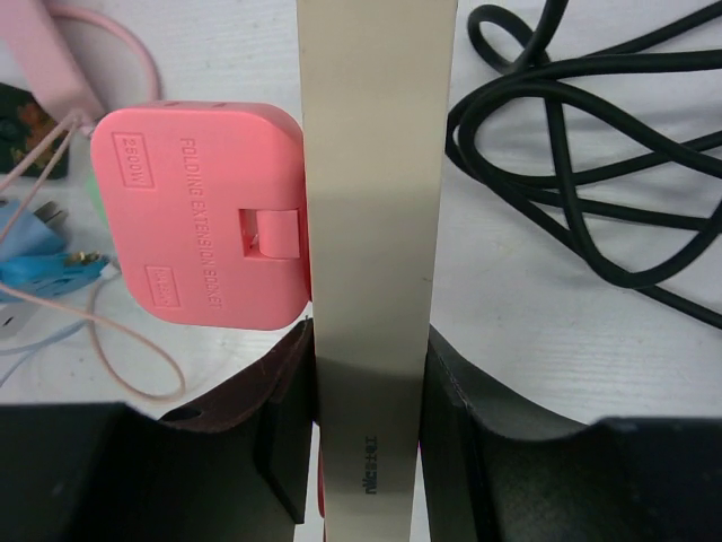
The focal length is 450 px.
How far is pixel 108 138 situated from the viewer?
109 mm

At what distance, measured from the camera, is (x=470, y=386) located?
9.3 centimetres

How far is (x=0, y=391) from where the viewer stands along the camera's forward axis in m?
0.361

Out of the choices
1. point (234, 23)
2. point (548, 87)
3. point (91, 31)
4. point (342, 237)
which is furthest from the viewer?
point (91, 31)

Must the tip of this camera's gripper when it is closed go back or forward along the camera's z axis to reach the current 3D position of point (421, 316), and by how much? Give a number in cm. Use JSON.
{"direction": "back", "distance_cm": 4.2}

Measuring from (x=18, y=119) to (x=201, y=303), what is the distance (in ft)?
0.853

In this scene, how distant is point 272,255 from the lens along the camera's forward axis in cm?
12.2

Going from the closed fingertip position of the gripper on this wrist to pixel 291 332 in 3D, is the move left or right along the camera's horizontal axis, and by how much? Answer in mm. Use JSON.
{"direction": "left", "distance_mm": 22}

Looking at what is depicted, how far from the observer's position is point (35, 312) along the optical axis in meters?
0.344

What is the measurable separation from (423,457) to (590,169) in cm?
17.8

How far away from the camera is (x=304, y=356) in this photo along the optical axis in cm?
11.5

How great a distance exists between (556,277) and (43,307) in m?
0.371

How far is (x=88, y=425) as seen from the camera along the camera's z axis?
0.109ft

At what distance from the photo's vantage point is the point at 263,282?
0.411ft

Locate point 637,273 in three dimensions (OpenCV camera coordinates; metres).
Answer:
(0.136, -0.002, 0.224)

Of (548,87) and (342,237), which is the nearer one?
(342,237)

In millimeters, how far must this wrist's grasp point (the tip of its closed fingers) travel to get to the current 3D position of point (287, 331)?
148

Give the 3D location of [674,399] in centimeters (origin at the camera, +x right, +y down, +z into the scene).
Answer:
(16.2, 6.4, 23.3)

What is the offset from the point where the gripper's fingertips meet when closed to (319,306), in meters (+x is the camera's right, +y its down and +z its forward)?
(-0.011, -0.011, -0.043)

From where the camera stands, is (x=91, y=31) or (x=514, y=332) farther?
(x=91, y=31)

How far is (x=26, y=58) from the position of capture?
0.262 metres

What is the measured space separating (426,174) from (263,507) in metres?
0.069

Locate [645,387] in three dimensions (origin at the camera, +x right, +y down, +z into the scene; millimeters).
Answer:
(148, 59, 236)

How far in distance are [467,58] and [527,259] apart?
117 mm

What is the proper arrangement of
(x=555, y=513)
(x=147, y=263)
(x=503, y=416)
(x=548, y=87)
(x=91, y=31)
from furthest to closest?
(x=91, y=31)
(x=548, y=87)
(x=147, y=263)
(x=503, y=416)
(x=555, y=513)

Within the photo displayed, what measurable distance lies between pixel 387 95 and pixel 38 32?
294 mm

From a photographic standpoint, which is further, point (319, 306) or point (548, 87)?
point (548, 87)
